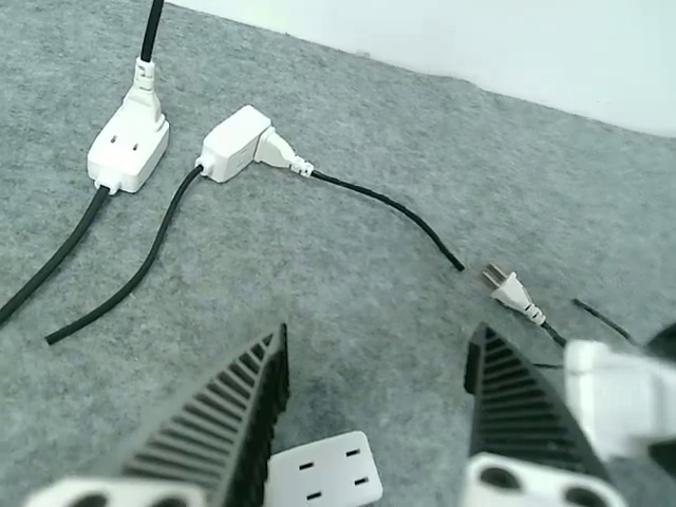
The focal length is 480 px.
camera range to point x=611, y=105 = 18.4 inches
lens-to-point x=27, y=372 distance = 7.6 inches
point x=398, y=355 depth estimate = 10.1 inches
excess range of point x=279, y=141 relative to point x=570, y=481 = 7.8 inches
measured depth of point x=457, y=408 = 10.2 inches
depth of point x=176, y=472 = 3.1 inches
